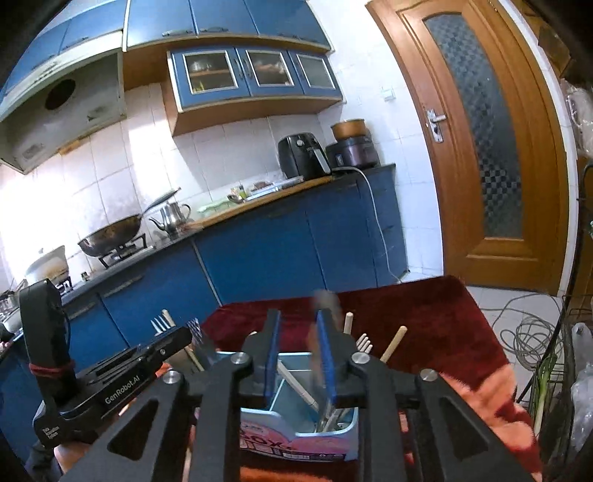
the spot at x=189, y=257 depth value: 27 in
camera-to-spot at x=430, y=88 distance: 31 in
the spot at x=328, y=124 depth from viewpoint: 59 in
which farther the spot at x=269, y=118 vs the spot at x=254, y=262: the spot at x=269, y=118
depth to the spot at x=282, y=131: 54 in
the spot at x=247, y=236 camera distance: 32 in
3D distance between the spot at x=430, y=88 and the spot at x=247, y=236: 47 in
